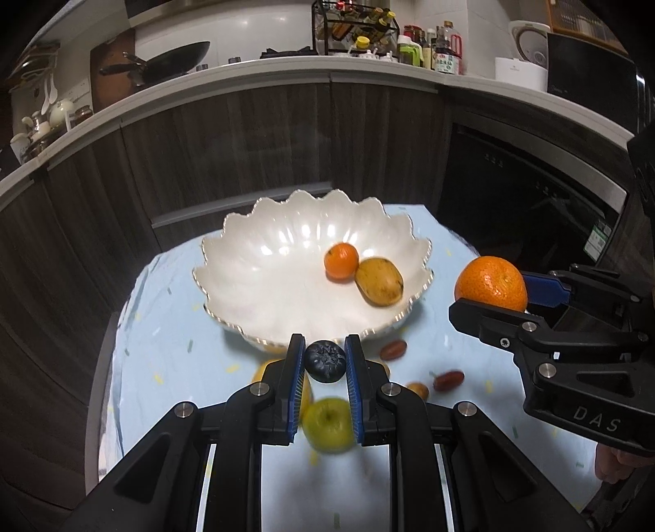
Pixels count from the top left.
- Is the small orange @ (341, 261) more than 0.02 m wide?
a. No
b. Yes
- b
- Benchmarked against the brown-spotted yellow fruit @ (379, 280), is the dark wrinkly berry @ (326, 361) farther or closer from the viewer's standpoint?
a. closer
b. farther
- a
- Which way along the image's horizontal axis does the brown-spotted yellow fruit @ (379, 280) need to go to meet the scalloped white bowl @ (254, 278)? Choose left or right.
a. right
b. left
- b
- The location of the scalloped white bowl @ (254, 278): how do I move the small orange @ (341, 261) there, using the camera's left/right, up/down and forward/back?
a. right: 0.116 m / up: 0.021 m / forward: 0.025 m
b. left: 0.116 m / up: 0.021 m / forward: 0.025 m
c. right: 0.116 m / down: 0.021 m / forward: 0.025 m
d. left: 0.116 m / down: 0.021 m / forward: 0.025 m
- d
